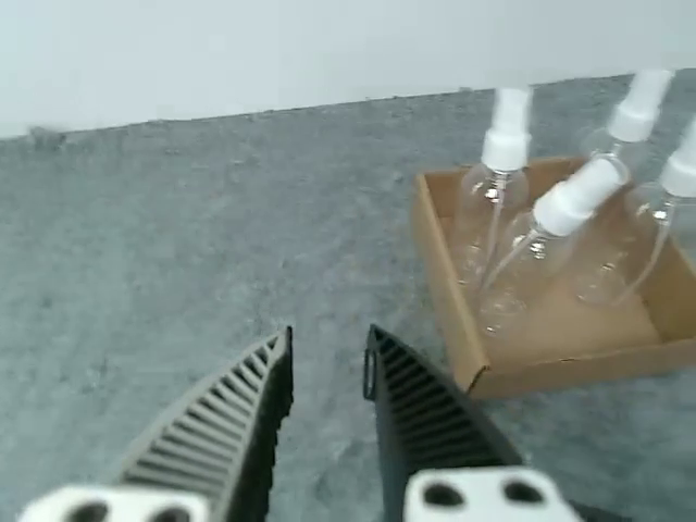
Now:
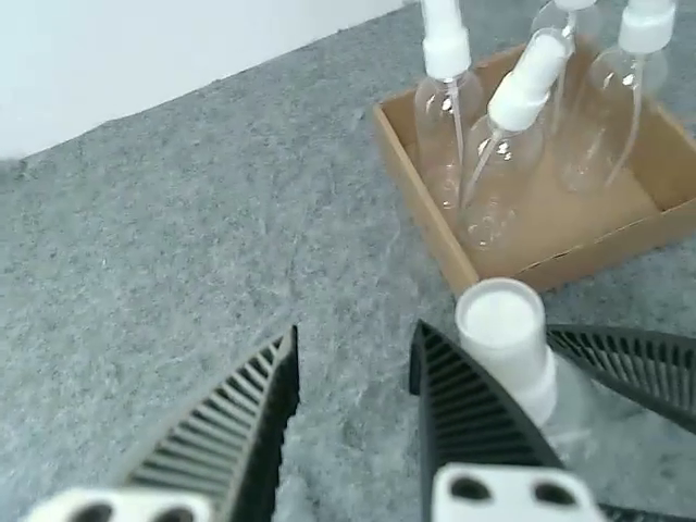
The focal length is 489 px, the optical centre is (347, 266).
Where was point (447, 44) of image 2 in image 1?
[509, 141]
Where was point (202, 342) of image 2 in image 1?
[197, 355]
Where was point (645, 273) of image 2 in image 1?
[637, 396]
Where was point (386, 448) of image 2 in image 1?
[358, 512]
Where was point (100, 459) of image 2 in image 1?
[61, 449]
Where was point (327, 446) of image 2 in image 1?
[298, 498]
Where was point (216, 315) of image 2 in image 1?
[217, 333]
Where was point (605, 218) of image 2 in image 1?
[608, 334]
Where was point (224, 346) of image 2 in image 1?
[217, 365]
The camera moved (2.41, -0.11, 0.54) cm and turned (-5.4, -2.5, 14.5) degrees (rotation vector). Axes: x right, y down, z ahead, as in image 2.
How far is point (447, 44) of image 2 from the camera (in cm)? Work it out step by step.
Same point in image 1: (509, 141)
Lens distortion: small
Without the rotation = (509, 141) rotated by (5.4, 2.5, -14.5) degrees = (494, 47)
Disparity in x = 494 - 447 = 47 px
Pixels from centre = 494 - 347 = 147 px
Depth = (focal length * move right - pixels from centre * move ahead) / disparity = (489 * 2.41 - 147 * 0.54) / 47 = (1178.49 - 79.38) / 47 = 1099.11 / 47 = 23.4 cm
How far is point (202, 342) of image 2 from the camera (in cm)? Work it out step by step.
Same point in image 1: (197, 355)
Lens distortion: small
Without the rotation = (197, 355) rotated by (5.4, 2.5, -14.5) degrees = (242, 339)
Disparity in x = 242 - 202 = 40 px
Pixels from centre = 242 - 347 = -105 px
Depth = (focal length * move right - pixels from centre * move ahead) / disparity = (489 * 2.41 - (-105) * 0.54) / 40 = (1178.49 - (-56.7)) / 40 = 1235.19 / 40 = 30.9 cm
